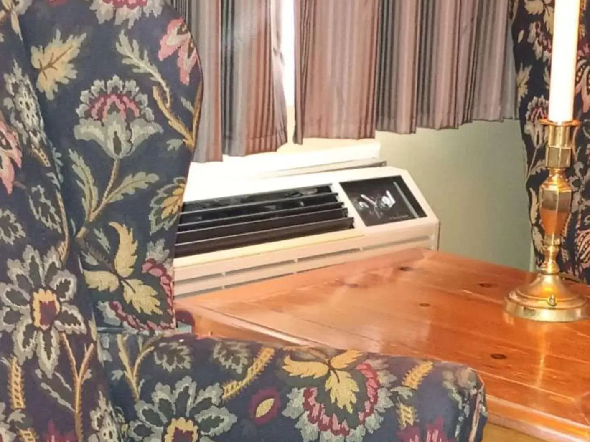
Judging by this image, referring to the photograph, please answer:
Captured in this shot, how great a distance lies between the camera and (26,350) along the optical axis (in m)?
1.22

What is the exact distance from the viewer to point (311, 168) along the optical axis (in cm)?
216

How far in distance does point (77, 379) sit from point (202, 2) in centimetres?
73

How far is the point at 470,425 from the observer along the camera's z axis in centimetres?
117

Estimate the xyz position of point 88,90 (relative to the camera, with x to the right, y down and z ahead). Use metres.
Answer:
(-0.23, -0.15, 1.34)

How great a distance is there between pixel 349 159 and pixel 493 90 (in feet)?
1.18

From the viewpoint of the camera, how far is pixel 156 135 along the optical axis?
1.33 meters

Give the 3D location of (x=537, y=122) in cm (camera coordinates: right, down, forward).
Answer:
(39, -16, 184)

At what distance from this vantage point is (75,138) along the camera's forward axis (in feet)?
4.42

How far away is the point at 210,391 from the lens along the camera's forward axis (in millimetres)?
1282

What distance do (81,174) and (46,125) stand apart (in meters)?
0.07

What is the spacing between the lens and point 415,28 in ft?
6.99

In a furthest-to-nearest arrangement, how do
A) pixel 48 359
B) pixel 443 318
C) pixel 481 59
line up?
pixel 481 59
pixel 443 318
pixel 48 359

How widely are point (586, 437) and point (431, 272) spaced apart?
641 millimetres

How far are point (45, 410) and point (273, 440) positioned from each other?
0.78ft

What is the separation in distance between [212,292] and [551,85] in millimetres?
573

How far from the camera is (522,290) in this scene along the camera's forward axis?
63.0 inches

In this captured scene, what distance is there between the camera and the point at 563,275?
5.70 feet

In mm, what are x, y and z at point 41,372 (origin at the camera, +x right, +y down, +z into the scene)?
(-261, 157, 1224)

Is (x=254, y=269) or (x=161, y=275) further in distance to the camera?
(x=254, y=269)

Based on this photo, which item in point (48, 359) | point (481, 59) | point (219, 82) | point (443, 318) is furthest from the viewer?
point (481, 59)

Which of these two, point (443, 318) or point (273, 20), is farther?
point (273, 20)

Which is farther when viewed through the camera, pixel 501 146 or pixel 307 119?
pixel 501 146
